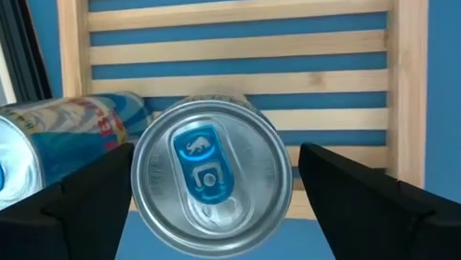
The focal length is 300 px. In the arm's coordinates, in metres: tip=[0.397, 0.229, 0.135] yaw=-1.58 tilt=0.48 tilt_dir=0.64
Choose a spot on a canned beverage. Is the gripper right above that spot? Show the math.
Canned beverage: at (213, 177)
Spot straight below the gripper: (218, 157)
Error right in the image ≈ 0.001 m
Error up in the image ≈ -0.005 m
Image right, in the arm's axes = (cos(yaw), sin(yaw)) = (cos(-1.58), sin(-1.58)) = (-0.009, -1.000)
Image up, in the arm's axes = (-sin(yaw), cos(yaw)) = (1.000, -0.009)
Move = error right · image right + error up · image up = 0.001 · (-0.009, -1.000) + (-0.005) · (1.000, -0.009) = (-0.005, -0.001) m
Goal = tip + move = (0.397, 0.229) + (-0.005, -0.001) = (0.392, 0.228) m
Length of the move = √((-0.005)² + (-0.001)²) = 0.005 m
Lined up (within 0.02 m)? 0.005 < 0.02, so yes
